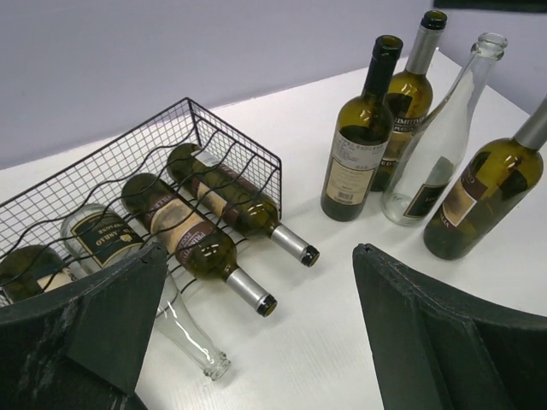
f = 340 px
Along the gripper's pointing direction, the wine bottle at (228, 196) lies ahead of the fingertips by 254 millimeters.
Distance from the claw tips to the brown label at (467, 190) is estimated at 370 millimeters.
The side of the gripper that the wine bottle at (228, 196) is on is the left.
